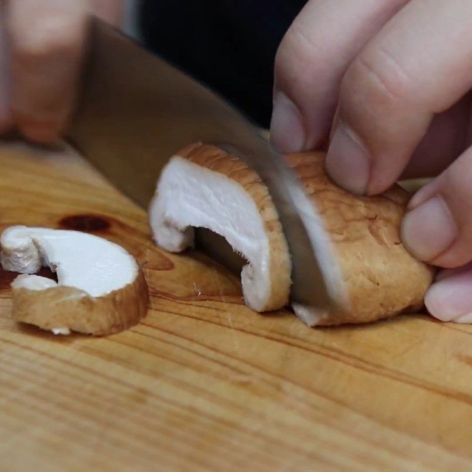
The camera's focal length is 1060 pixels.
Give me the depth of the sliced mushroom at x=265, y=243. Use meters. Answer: 0.212 m.
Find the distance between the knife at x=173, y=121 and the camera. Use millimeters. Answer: 237 mm.
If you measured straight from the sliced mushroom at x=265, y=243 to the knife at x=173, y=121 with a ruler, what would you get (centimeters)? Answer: 4.2 cm.
